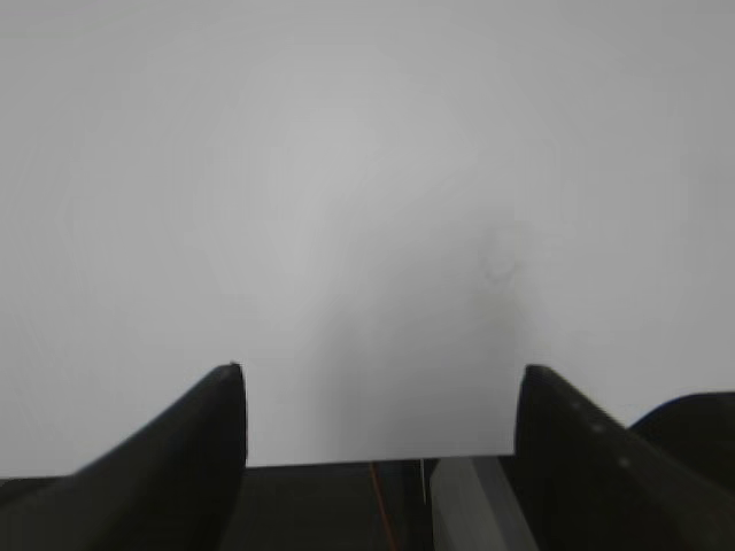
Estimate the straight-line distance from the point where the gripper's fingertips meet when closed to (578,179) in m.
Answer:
0.259

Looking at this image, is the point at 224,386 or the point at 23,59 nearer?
the point at 224,386

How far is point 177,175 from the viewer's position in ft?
1.137

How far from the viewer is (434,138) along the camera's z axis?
1.120 feet

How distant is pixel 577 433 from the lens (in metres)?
0.090

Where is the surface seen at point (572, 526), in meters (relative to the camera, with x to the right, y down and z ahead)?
(0.033, 0.043, 0.092)

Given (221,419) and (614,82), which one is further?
(614,82)

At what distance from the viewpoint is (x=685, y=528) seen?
6.5cm

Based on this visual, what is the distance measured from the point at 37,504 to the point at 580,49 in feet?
1.202

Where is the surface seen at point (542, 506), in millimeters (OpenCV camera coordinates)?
(32, 46, 104)

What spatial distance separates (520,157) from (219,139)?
0.602ft

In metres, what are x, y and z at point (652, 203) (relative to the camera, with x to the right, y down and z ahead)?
(0.166, -0.031, 0.330)

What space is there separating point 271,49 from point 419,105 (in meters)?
0.101

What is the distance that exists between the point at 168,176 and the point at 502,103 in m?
0.209

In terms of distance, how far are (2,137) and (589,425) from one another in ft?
1.253

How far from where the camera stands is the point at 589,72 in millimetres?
349

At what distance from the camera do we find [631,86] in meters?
0.346

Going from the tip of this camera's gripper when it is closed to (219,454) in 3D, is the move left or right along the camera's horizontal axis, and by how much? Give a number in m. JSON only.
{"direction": "left", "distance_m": 0.029}

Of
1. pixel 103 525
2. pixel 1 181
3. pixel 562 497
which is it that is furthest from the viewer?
pixel 1 181

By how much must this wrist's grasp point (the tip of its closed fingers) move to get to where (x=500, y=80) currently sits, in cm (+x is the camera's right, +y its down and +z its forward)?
(7.9, -14.3, 22.9)

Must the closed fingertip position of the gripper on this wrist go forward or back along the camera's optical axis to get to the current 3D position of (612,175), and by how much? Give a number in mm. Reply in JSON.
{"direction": "forward", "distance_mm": 215}

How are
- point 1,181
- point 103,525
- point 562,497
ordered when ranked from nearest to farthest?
point 103,525 → point 562,497 → point 1,181

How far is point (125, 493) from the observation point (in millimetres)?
73

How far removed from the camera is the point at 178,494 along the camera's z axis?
0.084 m

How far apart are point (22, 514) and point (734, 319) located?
0.346 m

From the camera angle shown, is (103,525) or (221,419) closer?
(103,525)

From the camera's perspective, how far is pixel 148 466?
79 millimetres
